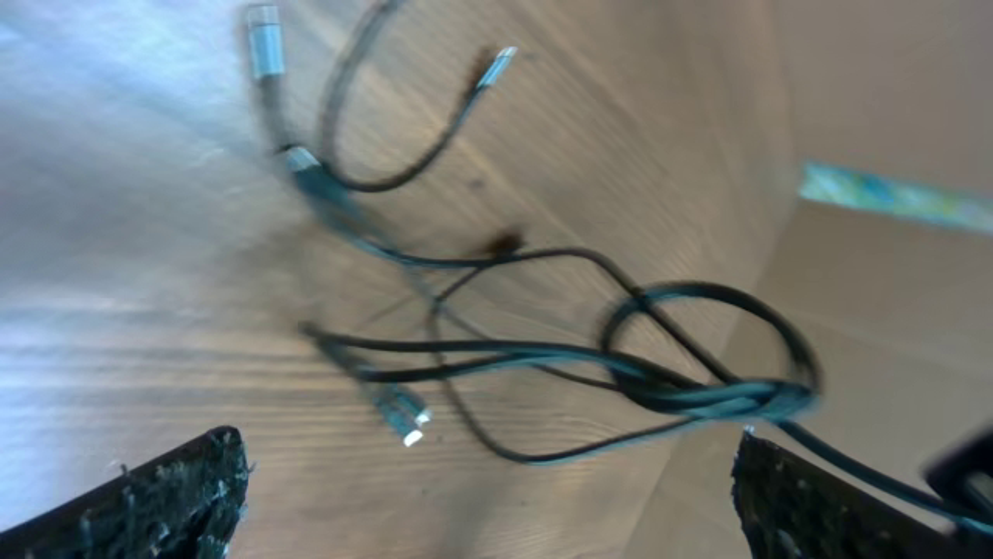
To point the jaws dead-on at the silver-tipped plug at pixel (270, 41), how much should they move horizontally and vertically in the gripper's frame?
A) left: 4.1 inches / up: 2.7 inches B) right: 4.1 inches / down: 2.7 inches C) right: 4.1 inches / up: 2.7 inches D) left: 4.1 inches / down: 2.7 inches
A
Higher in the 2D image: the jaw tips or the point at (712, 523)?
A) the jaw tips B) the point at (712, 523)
A
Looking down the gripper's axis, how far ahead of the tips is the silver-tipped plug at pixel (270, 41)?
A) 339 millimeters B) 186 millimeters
B
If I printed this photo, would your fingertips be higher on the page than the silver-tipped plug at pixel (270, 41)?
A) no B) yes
A
